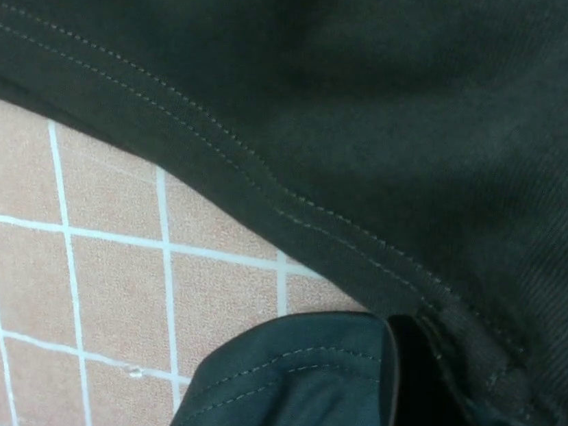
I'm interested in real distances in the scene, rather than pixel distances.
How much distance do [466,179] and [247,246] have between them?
0.237 ft

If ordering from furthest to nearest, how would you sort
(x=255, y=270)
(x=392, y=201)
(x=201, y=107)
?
(x=255, y=270)
(x=201, y=107)
(x=392, y=201)

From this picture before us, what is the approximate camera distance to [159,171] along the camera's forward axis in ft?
0.610

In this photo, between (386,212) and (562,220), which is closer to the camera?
(562,220)

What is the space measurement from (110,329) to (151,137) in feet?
0.259

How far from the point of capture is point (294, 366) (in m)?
0.169

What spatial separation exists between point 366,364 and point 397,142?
0.196ft

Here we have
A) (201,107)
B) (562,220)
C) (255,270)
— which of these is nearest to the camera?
(562,220)

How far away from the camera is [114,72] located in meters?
0.168

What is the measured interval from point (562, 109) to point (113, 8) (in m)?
0.114

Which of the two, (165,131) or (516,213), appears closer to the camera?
(516,213)

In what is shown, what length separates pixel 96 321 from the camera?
0.705 feet

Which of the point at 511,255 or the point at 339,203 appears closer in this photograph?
the point at 511,255

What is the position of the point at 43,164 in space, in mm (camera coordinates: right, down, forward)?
(-80, -16, 202)

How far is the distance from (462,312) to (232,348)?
2.79 inches

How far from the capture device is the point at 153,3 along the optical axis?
0.160 meters

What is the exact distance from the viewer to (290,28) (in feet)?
0.487

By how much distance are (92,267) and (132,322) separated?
23mm

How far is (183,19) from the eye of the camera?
15.7 cm

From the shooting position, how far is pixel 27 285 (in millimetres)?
223

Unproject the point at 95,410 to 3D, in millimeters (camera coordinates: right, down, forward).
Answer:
(-70, 74, 229)

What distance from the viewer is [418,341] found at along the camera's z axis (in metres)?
0.103

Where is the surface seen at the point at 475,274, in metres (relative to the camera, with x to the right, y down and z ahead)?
(0.040, 0.013, 0.132)
